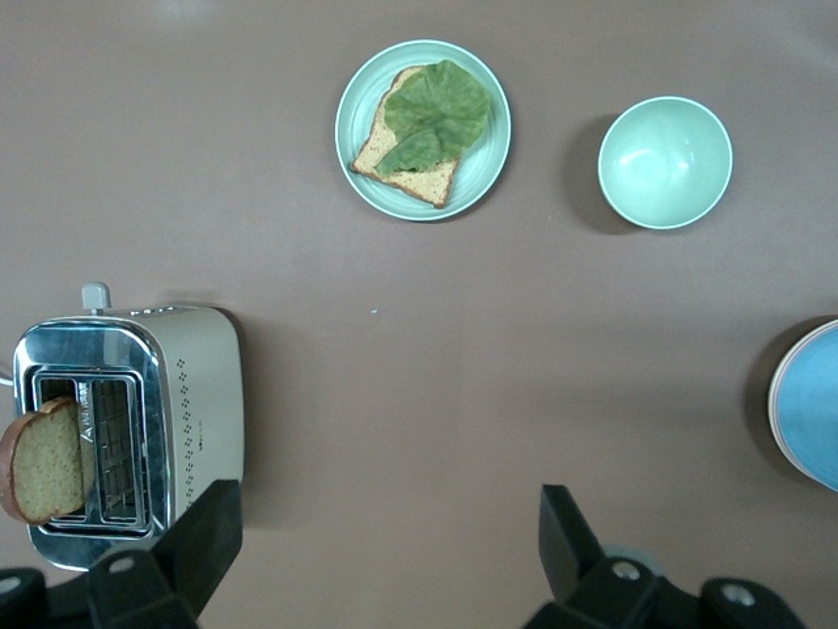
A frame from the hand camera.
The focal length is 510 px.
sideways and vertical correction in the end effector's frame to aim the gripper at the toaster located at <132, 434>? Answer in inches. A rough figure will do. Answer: Left 10 in, down 3 in
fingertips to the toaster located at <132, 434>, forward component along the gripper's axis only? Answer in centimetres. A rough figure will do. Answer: 31 cm
